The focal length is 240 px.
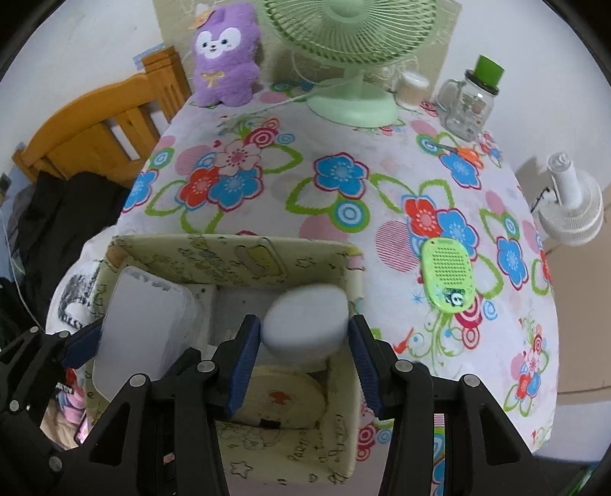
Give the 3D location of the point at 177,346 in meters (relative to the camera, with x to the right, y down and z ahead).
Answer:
(-0.065, 0.049, 0.100)

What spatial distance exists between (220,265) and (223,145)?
0.244 meters

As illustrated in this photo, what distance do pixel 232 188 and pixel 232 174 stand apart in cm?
2.6

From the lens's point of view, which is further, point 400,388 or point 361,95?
point 361,95

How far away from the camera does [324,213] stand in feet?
0.896

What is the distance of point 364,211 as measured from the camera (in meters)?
0.276

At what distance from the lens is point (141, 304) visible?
0.102 metres

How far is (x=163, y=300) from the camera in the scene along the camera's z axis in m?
0.104

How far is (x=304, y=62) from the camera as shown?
0.385 meters

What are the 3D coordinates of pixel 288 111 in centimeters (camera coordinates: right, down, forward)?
(-3.0, -24.3, 36.9)

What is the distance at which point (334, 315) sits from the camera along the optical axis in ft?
0.359

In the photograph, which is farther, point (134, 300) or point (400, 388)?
point (134, 300)

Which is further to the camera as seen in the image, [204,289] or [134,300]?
[204,289]

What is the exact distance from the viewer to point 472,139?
350 mm

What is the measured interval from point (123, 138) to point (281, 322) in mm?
761

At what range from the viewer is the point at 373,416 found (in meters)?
0.178

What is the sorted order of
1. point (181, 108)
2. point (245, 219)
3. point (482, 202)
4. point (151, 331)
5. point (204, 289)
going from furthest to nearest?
point (181, 108) > point (482, 202) > point (245, 219) > point (204, 289) > point (151, 331)

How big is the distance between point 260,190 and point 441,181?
26.3cm

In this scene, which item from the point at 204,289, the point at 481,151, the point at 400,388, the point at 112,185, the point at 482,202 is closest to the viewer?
the point at 400,388

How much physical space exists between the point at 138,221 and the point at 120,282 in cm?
21.3

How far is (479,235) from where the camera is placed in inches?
10.51

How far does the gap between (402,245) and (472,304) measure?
0.117 metres

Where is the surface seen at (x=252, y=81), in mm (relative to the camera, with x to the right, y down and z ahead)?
(-97, -311, 350)
